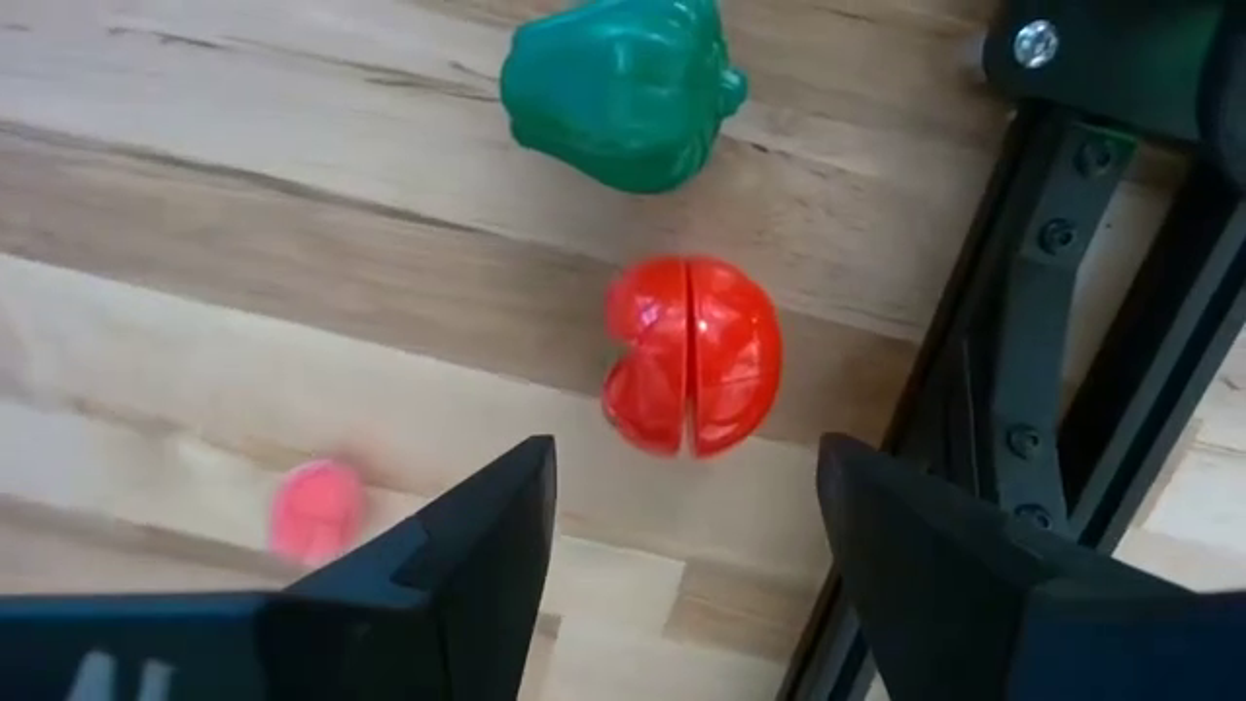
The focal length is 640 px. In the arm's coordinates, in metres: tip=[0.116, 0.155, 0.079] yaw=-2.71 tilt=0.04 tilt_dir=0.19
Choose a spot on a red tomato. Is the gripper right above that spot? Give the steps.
Red tomato: pixel (690, 312)
Spot straight below the gripper: (689, 370)
Gap right in the image ≈ 0.000 m
Gap up in the image ≈ 0.012 m
Image right, in the arm's axes = (cos(yaw), sin(yaw)) = (cos(-2.71), sin(-2.71)) = (-0.908, -0.418)
Image up, in the arm's axes = (-sin(yaw), cos(yaw)) = (0.418, -0.908)
Move = gap right · image right + gap up · image up = 0.000 · (-0.908, -0.418) + 0.012 · (0.418, -0.908) = (0.005, -0.011) m
Goal = tip + move = (0.116, 0.155) + (0.005, -0.011) = (0.121, 0.144) m
Length of the move = √(0.005² + (-0.011)²) = 0.012 m
Lined up (within 0.02 m)? 0.012 < 0.02, so yes
